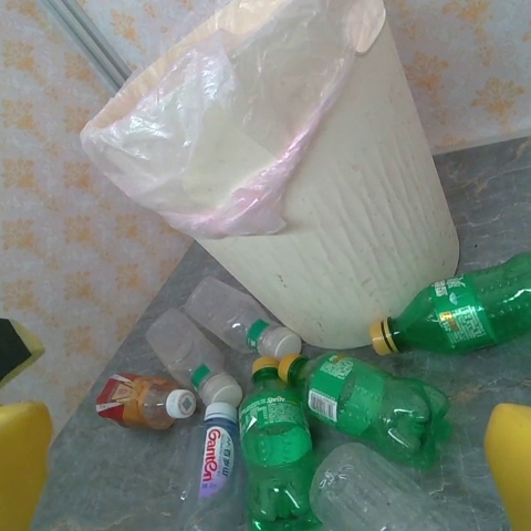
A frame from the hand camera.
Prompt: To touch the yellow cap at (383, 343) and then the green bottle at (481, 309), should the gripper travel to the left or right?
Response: right

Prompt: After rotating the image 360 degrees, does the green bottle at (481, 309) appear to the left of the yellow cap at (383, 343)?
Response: no

